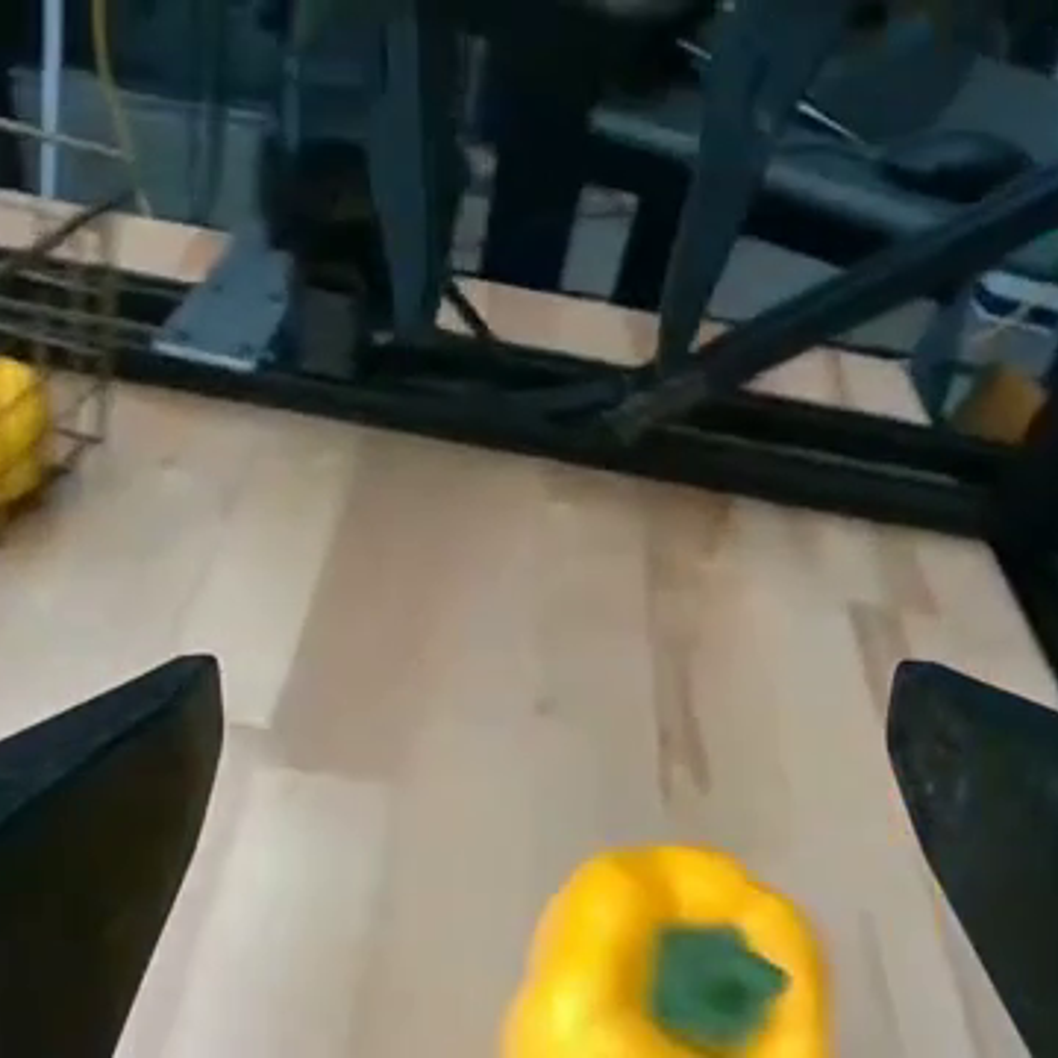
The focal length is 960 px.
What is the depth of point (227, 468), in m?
0.436
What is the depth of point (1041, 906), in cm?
8.1
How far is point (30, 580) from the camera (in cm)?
36.6
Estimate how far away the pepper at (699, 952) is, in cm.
22.1
